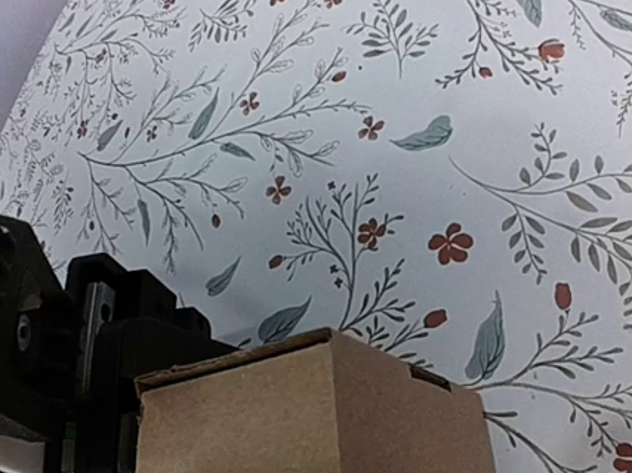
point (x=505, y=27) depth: 20.1cm
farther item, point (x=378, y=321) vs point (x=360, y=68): point (x=360, y=68)
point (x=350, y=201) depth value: 22.2cm
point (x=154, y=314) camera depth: 17.7cm
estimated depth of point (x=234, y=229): 25.7cm
